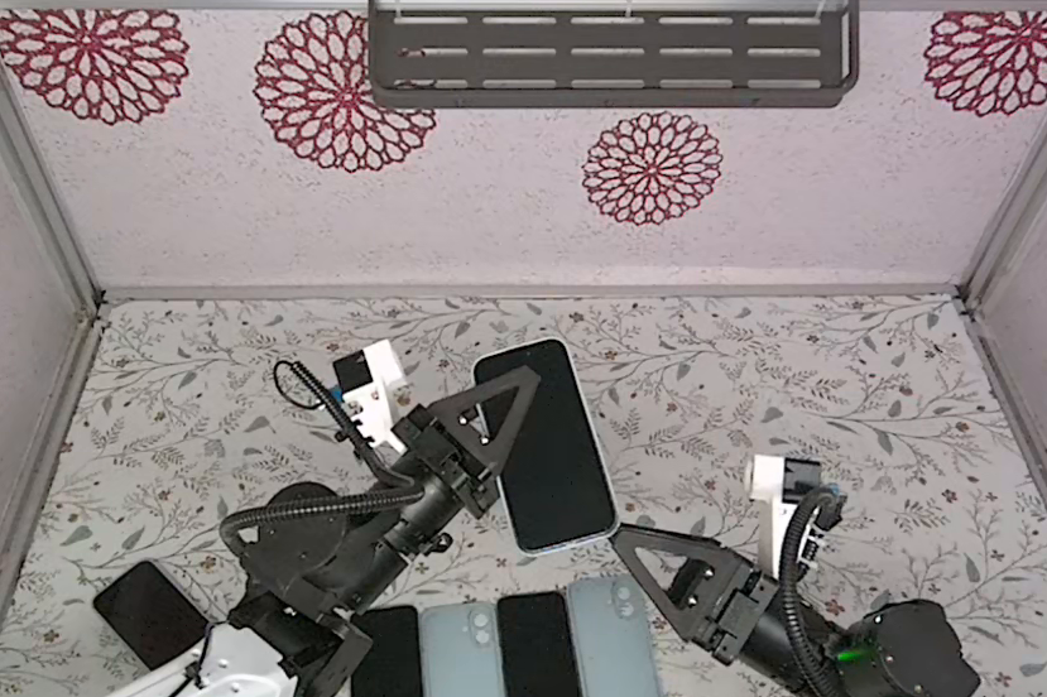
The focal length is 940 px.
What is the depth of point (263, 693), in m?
0.567
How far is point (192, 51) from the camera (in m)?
1.009
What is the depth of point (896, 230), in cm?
122.7
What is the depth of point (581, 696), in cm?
89.1
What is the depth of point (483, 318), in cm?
121.4
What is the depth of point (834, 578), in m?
0.986
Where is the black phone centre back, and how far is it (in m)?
(544, 691), 0.889 m
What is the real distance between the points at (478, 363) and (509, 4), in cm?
45.1
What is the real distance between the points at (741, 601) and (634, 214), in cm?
69.7
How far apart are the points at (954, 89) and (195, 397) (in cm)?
94.7
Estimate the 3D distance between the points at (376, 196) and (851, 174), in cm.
58.3
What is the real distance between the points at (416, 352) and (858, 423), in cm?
53.8
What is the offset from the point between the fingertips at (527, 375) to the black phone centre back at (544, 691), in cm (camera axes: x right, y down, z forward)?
2.4, 29.7, 20.9
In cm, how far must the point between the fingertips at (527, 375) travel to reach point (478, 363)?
3.7
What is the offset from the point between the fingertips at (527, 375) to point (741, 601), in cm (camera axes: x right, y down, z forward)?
13.5, 14.6, -7.7
